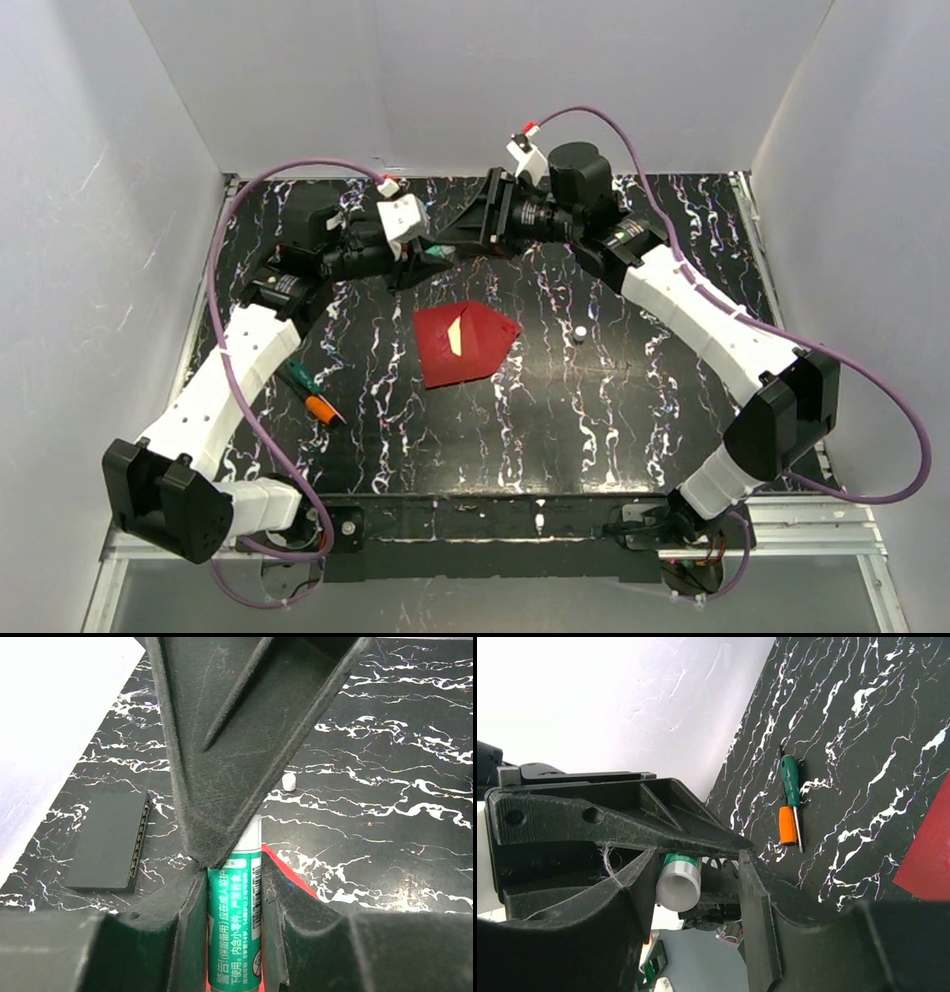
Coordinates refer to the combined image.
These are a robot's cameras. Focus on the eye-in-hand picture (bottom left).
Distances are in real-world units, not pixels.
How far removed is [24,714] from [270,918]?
1.959ft

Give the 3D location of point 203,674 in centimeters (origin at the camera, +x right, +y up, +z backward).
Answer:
(-1.0, 4.2, -9.7)

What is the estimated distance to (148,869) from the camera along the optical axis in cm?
48.3

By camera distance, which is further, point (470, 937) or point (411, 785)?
point (411, 785)

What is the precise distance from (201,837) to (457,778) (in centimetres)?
49.6

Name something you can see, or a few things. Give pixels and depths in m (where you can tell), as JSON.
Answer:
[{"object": "envelope", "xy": [292, 880]}, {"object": "dark ribbed block", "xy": [109, 840], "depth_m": 0.493}, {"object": "glue stick", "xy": [234, 932], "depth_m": 0.109}]

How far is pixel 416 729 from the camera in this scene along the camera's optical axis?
1.682ft

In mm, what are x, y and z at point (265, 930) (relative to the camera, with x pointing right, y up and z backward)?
(9, -36, -99)

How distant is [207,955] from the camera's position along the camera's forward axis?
0.376 ft

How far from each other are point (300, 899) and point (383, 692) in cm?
58.5

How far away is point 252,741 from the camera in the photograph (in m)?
0.098

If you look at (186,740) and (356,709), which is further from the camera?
(356,709)

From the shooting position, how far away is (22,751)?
0.531 metres

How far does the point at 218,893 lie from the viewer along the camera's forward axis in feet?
0.360

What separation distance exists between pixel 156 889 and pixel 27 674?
1.332ft

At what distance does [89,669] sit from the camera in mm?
624

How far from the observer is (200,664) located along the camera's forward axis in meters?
0.096

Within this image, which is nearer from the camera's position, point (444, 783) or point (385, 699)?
point (444, 783)
